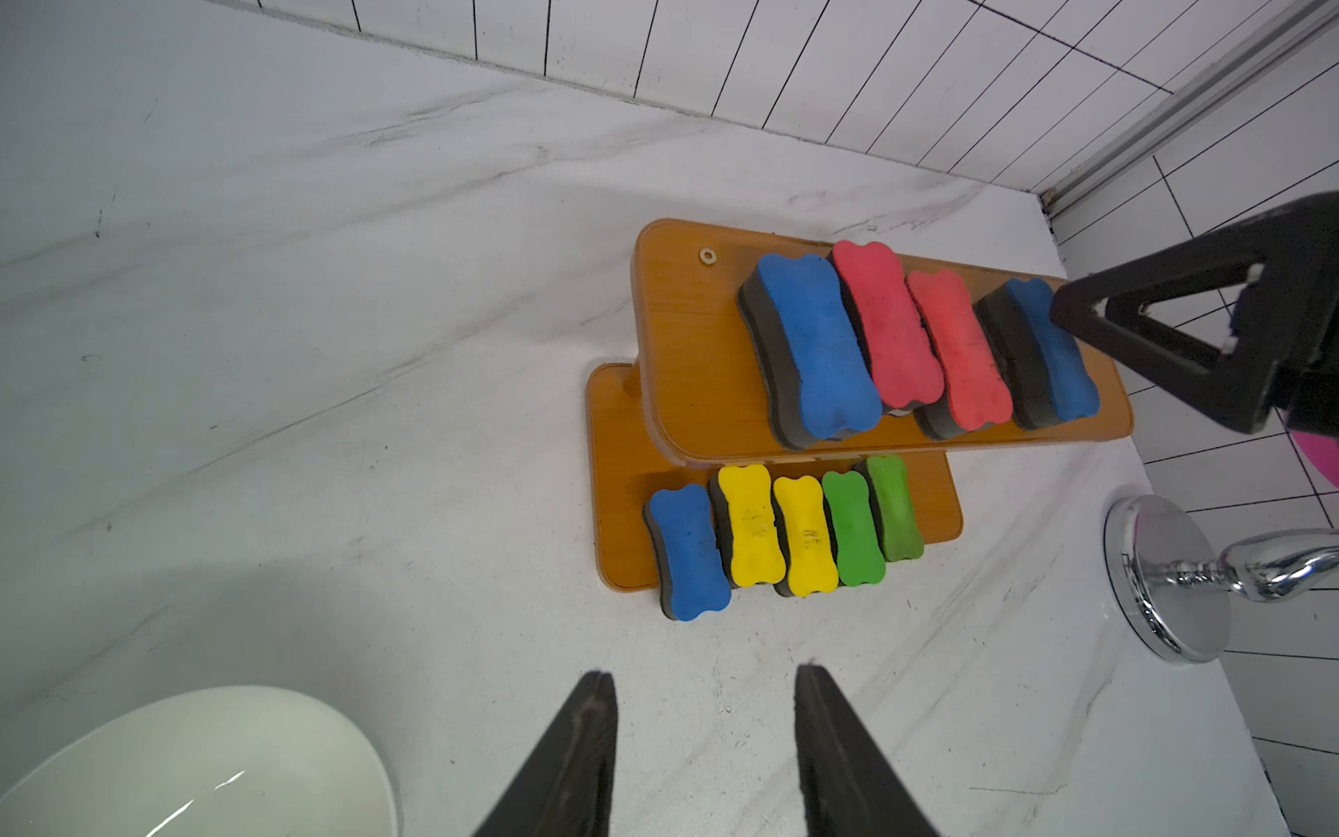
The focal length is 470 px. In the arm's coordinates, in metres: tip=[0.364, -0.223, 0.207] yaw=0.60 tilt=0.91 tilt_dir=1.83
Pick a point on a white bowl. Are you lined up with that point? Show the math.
White bowl: pixel (202, 761)
Spot straight below the gripper: (560, 640)
Offset right in the image ≈ -0.143 m
Offset up in the image ≈ -0.040 m
Image right, in the arm's axes = (cos(yaw), sin(yaw)) = (cos(0.60), sin(0.60)) = (0.825, 0.565)
Image up, in the arm's axes = (-sin(yaw), cos(yaw)) = (-0.565, 0.825)
Move = offset right × image right + offset up × image up = -0.143 × (0.825, 0.565) + (-0.040) × (-0.565, 0.825) = (-0.095, -0.114) m
Goal = tip + move = (0.364, -0.223) + (-0.095, -0.114) = (0.269, -0.337) m
Length of the move = √((-0.095)² + (-0.114)²) = 0.148 m
Lined up (within 0.02 m)? 0.148 ≥ 0.02, so no
